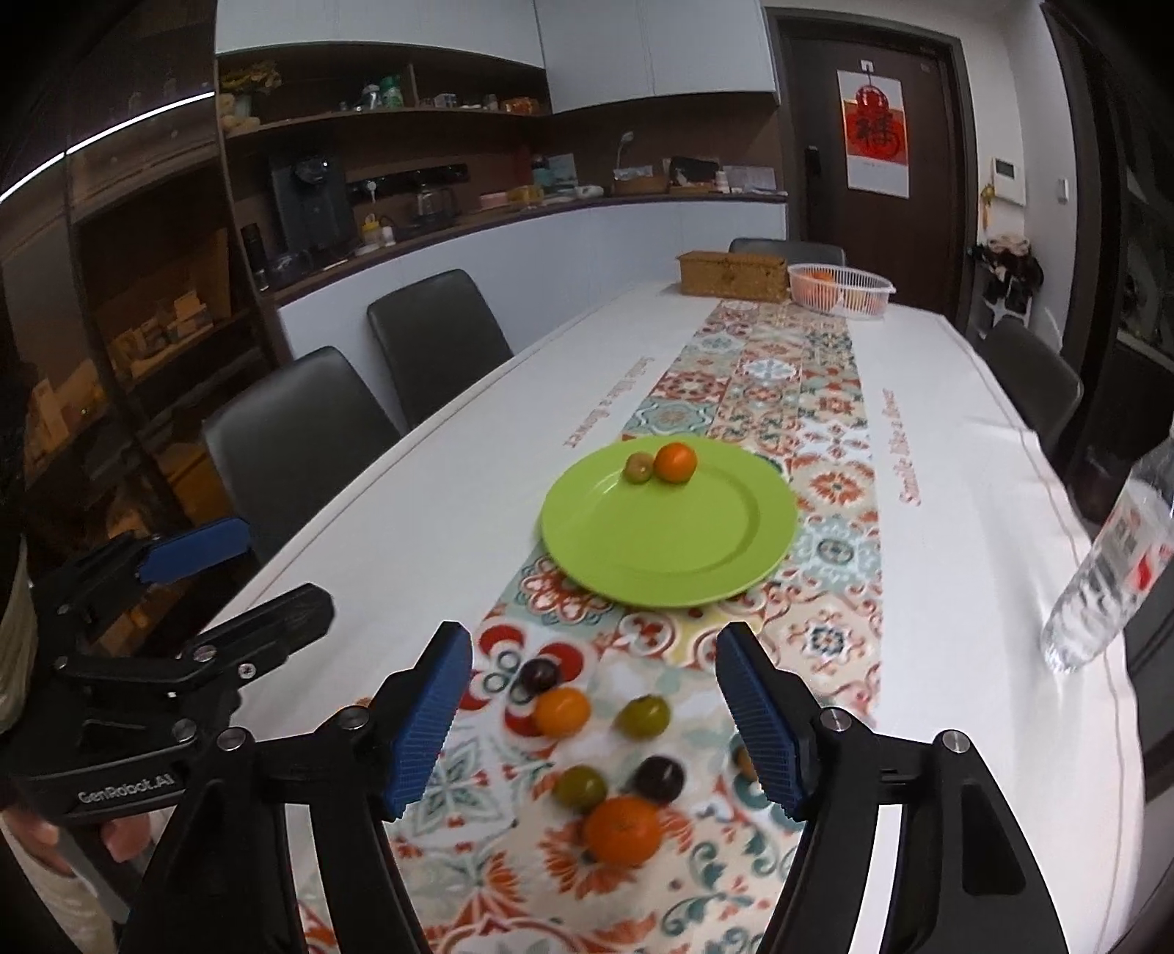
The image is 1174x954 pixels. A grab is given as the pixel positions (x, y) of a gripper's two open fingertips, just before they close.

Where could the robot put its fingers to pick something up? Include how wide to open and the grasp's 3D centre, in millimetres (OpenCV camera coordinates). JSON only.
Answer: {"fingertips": [[610, 754], [714, 809]], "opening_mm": 70, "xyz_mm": [37, 156, 219]}

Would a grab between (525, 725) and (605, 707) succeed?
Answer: Yes

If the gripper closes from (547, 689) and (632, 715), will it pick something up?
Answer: No

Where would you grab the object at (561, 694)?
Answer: [[524, 705], [610, 729]]

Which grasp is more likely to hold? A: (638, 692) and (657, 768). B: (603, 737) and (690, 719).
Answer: B

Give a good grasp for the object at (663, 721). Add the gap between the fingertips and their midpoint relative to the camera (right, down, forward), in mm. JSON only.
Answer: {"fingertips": [[616, 750], [675, 697]], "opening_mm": 50, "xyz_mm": [32, 131, 249]}

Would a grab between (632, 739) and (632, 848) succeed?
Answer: No

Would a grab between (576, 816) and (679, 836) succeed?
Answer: Yes

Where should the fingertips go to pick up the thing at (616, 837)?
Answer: [[621, 890], [632, 779]]

